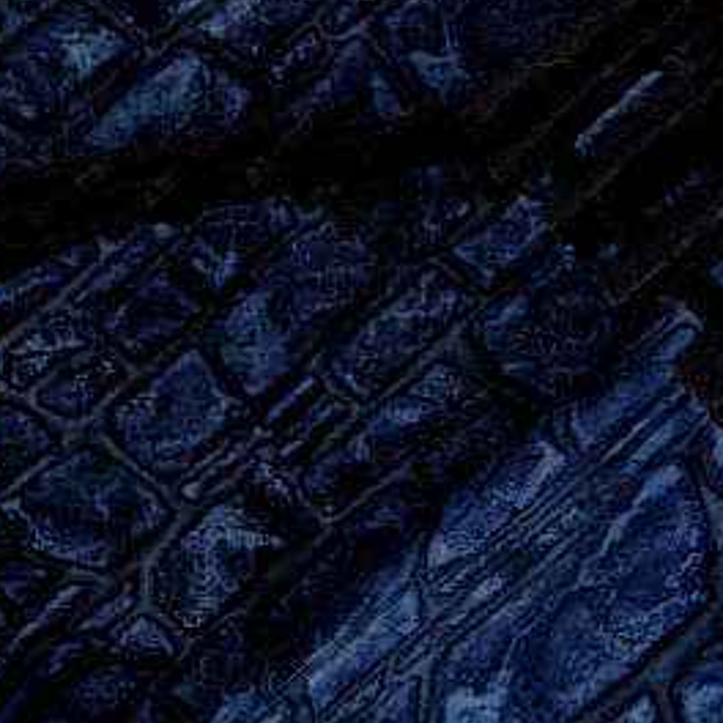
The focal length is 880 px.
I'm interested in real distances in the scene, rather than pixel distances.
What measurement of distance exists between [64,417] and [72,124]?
174cm

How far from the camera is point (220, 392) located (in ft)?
18.2

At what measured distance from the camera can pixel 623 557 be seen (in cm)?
371

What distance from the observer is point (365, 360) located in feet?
17.8

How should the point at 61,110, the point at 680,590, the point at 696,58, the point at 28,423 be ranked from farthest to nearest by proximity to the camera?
the point at 28,423 > the point at 61,110 > the point at 696,58 > the point at 680,590

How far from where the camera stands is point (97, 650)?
6.13 meters

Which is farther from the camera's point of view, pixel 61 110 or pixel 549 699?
pixel 61 110

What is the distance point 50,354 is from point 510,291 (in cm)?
273

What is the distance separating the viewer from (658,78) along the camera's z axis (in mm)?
4735

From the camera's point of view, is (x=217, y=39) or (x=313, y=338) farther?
(x=313, y=338)

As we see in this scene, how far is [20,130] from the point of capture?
513cm

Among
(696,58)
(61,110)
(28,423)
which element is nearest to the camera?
(696,58)

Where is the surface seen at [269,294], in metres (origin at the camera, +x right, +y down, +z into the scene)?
(-0.52, -0.43, 5.33)

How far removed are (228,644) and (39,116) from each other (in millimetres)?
3413

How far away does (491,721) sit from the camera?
3.66 meters

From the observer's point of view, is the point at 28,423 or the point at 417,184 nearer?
the point at 417,184

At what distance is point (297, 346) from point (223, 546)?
53.0 inches

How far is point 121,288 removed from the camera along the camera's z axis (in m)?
5.39

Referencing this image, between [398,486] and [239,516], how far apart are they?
98 cm

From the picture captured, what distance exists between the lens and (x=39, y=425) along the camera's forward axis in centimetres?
569

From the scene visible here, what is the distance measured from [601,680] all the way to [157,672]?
3607 mm

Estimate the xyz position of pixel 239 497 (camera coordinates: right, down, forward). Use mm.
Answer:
(-695, 764, 5745)

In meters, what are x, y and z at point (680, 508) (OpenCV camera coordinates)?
(1.33, 0.59, 3.63)
